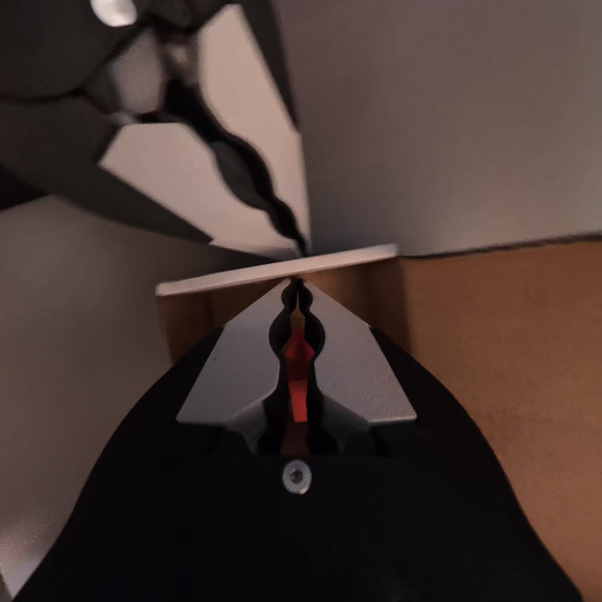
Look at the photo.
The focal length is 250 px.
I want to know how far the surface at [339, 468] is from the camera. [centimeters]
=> 5.2
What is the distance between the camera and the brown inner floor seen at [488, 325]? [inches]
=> 3.5
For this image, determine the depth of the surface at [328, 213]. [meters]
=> 0.156
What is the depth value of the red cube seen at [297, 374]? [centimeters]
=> 13.8
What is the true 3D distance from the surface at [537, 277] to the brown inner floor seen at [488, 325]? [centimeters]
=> 2.0
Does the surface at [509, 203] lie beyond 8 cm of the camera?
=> Yes.
